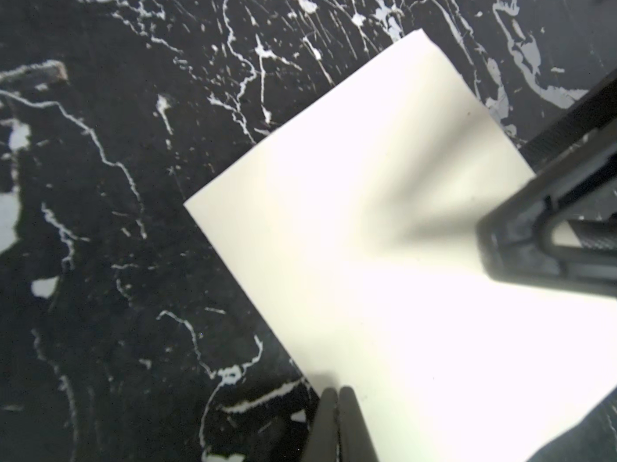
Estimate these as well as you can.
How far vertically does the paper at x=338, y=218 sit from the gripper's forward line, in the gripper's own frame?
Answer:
0.044m up.
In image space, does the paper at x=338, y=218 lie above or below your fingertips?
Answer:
Above.
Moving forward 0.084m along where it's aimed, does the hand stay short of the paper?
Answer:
No.
